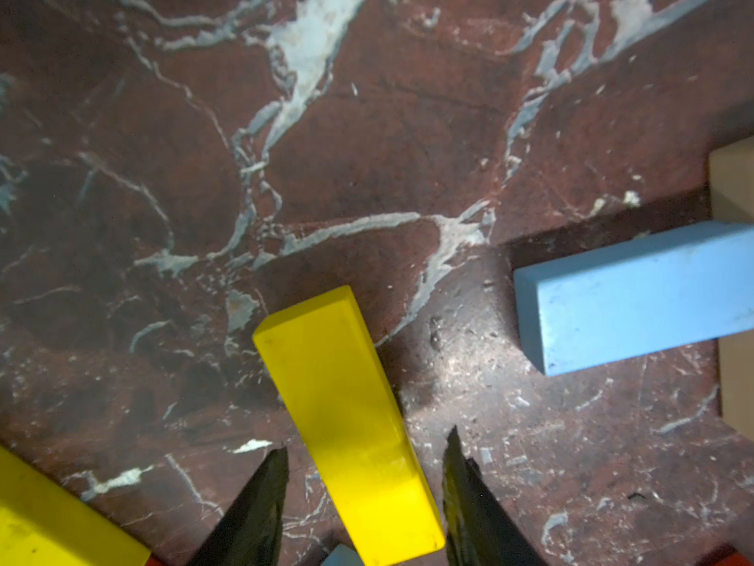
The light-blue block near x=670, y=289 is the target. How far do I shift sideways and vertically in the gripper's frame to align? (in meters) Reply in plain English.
To line the gripper up with the light-blue block near x=670, y=289 in its own frame, it should move 0.084 m right and 0.047 m up.
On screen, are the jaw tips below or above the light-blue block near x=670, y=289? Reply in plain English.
In the 2D image, the jaw tips are below the light-blue block near x=670, y=289.
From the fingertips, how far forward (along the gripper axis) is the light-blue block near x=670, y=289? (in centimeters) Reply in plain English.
For the fingertips to be even with the light-blue block near x=670, y=289, the arm must advance 1.4 cm.
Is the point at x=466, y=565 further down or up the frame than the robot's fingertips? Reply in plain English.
In the frame, the point at x=466, y=565 appears further down.
